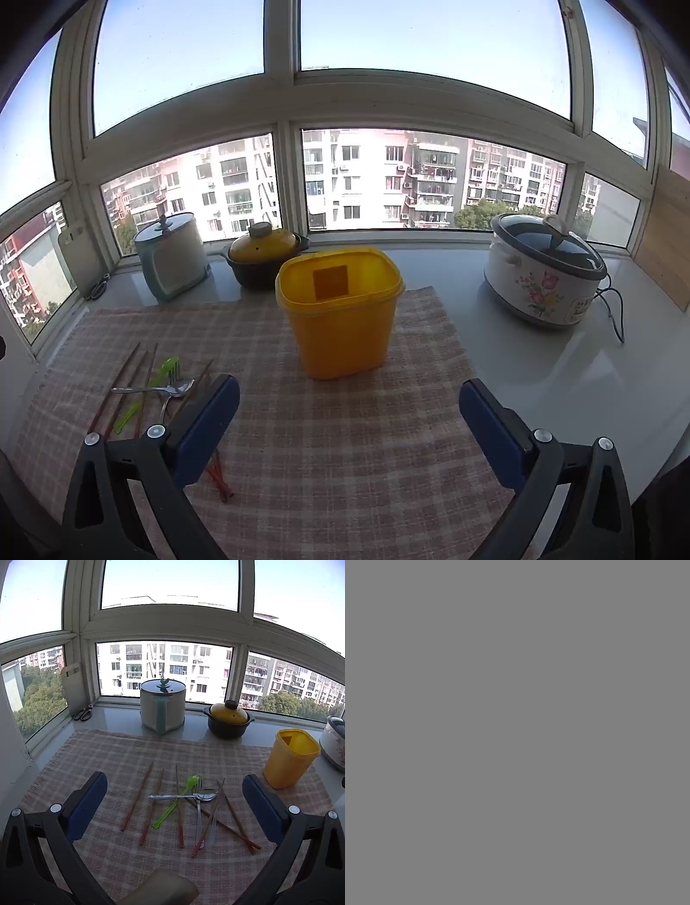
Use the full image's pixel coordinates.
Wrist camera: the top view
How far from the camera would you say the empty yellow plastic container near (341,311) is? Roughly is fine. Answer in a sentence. The camera is separated from the empty yellow plastic container near (341,311) by 27 centimeters.
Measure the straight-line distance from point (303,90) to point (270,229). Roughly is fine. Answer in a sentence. The 3D distance between point (303,90) and point (270,229) comes to 32 centimeters.
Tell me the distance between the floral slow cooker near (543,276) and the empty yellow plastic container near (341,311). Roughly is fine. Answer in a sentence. distance from the floral slow cooker near (543,276) to the empty yellow plastic container near (341,311) is roughly 35 centimeters
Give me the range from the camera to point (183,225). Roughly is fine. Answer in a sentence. Measured from the camera, point (183,225) is 49 centimeters away.
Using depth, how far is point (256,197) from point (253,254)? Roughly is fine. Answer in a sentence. The Euclidean distance from point (256,197) to point (253,254) measures 25 centimeters.
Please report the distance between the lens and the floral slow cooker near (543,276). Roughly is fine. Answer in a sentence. The distance between the camera and the floral slow cooker near (543,276) comes out to 36 centimeters.
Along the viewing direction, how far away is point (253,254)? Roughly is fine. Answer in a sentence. Point (253,254) appears at a camera distance of 48 centimeters.
